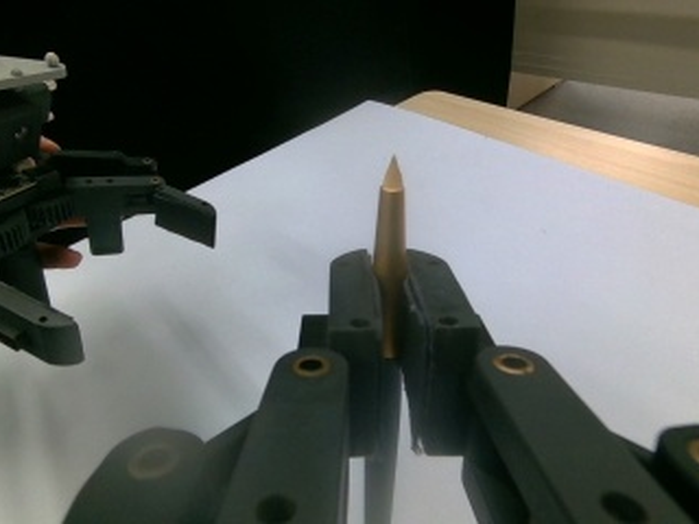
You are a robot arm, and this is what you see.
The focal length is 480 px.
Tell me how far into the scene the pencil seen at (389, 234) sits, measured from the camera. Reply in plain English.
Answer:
The distance from the camera to the pencil seen at (389, 234) comes out to 9 cm.
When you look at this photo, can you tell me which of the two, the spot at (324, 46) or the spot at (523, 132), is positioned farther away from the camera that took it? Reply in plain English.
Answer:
Of the spot at (324, 46) and the spot at (523, 132), the one with the larger depth is the spot at (324, 46).
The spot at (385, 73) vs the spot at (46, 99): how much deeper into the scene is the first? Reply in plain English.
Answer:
The spot at (385, 73) sits deeper in the scene than the spot at (46, 99), by 91 cm.
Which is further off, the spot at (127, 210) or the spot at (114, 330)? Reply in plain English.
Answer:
Of the spot at (127, 210) and the spot at (114, 330), the more distant from the viewpoint is the spot at (114, 330).
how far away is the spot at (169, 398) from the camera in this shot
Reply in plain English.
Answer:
In this image, the depth of the spot at (169, 398) is roughly 30 cm.
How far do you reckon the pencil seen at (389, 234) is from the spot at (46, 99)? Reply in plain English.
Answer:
distance from the pencil seen at (389, 234) to the spot at (46, 99) is roughly 22 cm
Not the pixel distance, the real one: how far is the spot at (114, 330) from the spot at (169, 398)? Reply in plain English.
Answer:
The 3D distance between the spot at (114, 330) and the spot at (169, 398) comes to 10 cm.
